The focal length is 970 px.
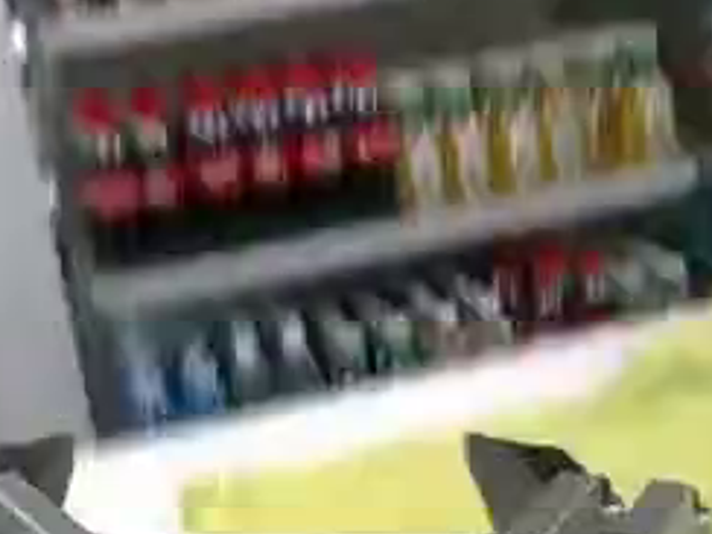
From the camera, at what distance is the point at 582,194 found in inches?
55.83

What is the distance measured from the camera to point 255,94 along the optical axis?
129.7 centimetres

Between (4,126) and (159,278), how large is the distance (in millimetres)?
691

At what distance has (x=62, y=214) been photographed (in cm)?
117.4

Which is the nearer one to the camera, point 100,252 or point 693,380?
point 693,380

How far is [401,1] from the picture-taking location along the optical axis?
139.8 centimetres

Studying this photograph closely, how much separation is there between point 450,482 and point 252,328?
95.1 cm

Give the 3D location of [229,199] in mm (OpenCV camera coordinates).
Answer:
(-181, -94, 1332)

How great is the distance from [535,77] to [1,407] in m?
1.231

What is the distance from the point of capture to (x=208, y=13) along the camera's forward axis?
124.4 centimetres

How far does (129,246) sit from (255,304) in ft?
0.671

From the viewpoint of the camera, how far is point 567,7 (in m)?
1.463

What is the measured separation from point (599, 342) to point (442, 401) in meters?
0.107

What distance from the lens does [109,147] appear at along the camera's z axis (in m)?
1.299

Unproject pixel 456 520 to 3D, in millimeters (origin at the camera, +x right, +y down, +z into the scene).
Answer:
(39, 103, 410)

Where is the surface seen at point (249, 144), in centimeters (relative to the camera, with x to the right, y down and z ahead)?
(-15.0, -16.9, 131.4)

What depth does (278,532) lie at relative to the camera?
0.414 metres

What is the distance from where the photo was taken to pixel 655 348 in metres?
0.546

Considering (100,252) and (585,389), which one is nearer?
(585,389)

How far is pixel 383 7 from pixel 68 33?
46.0cm
